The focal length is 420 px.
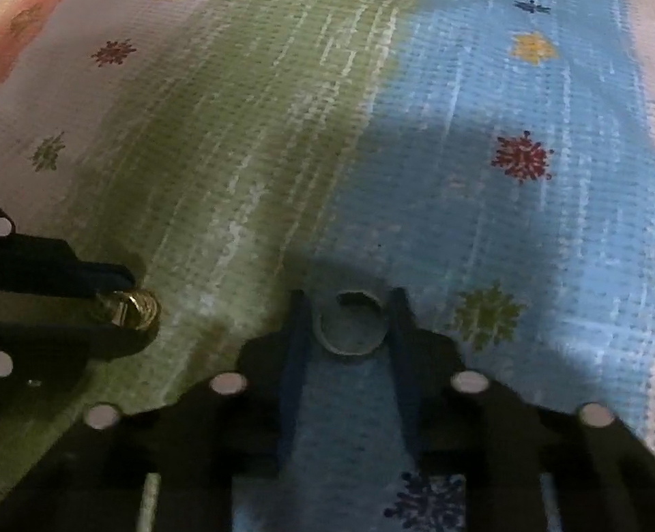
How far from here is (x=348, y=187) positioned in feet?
0.44

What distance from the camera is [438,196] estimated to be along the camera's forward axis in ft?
0.42

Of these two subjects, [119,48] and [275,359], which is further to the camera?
[119,48]

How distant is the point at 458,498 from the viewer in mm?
94

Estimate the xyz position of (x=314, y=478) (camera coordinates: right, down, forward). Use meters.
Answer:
(-0.004, 0.056, 0.100)

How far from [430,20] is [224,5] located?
0.10 metres

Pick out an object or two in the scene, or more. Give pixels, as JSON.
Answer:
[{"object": "grey band", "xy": [353, 324]}]

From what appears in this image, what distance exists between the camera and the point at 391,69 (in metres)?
0.15

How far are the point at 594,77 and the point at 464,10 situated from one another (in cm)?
6.9

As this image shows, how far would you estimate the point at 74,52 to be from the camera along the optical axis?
17.5 centimetres

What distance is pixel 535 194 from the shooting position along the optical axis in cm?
12.4

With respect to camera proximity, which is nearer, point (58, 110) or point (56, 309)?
point (56, 309)

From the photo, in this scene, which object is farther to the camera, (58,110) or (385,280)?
(58,110)

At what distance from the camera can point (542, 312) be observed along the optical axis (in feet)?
0.36

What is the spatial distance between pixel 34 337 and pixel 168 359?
0.132 feet

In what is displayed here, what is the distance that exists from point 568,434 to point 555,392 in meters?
0.04

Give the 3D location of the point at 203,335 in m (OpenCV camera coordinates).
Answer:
(-0.036, 0.021, 0.117)

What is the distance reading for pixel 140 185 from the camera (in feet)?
0.46
